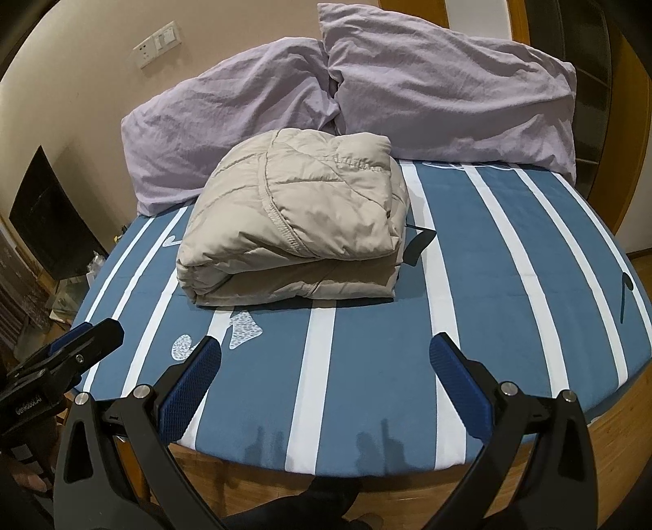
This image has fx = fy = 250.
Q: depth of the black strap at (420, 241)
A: 32.5 cm
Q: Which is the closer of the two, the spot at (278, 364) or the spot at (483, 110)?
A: the spot at (278, 364)
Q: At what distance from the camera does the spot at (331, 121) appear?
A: 48.6 cm
